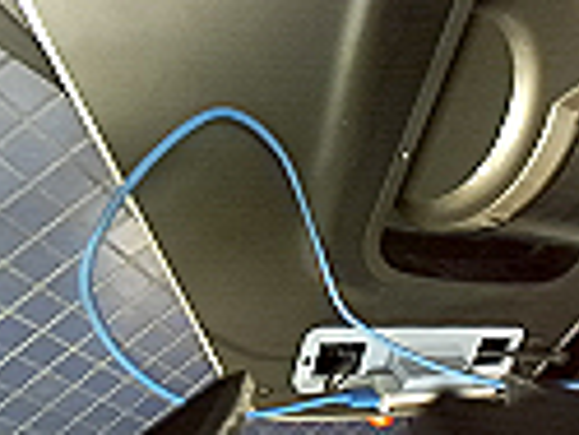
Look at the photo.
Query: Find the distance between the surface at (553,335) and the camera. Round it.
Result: about 39 centimeters
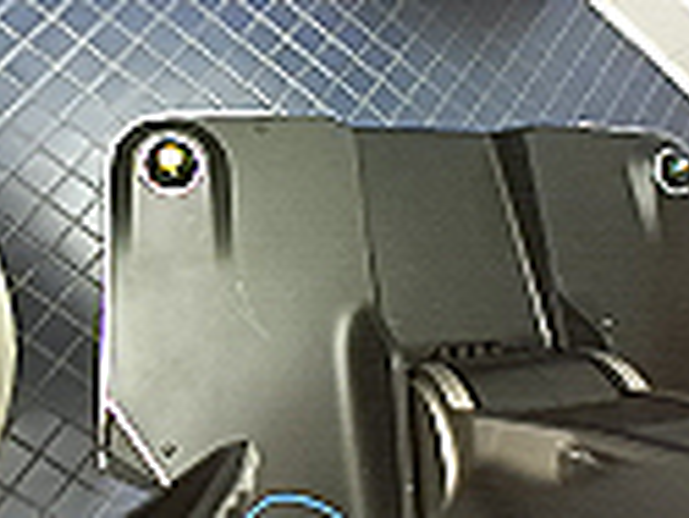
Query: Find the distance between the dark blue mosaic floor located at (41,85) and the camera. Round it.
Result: about 67 centimeters
